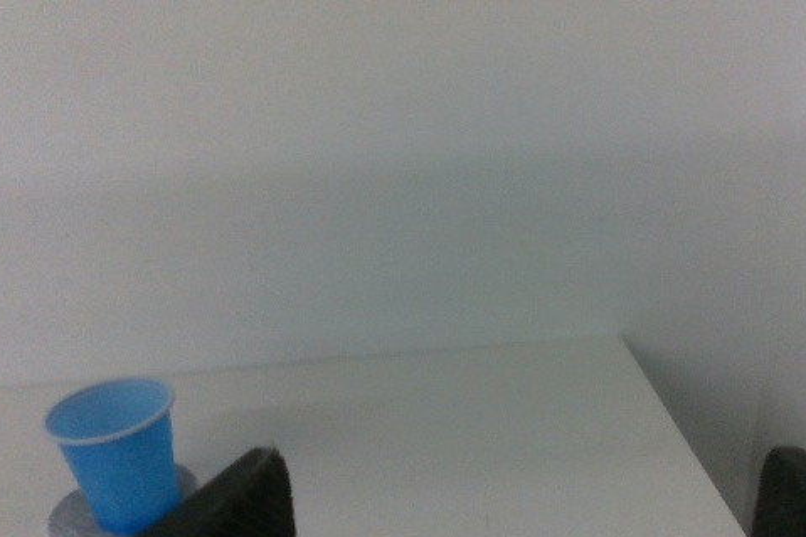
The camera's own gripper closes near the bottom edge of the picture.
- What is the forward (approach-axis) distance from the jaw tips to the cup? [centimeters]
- 26.8 cm
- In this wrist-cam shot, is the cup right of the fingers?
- no
